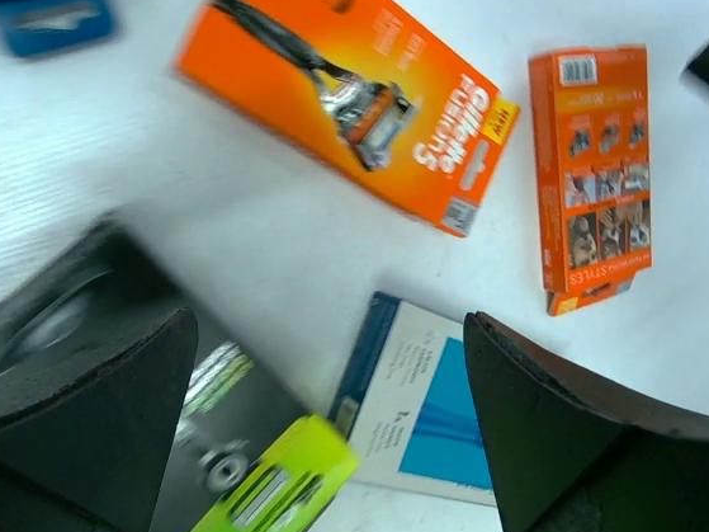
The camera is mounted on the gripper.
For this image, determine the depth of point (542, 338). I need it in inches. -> 15.6 in
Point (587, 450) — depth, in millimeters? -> 74 mm
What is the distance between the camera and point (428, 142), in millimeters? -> 300 mm
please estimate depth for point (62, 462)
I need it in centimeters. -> 7.8 cm
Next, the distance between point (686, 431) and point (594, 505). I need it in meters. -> 0.018 m
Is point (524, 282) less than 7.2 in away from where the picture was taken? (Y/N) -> N
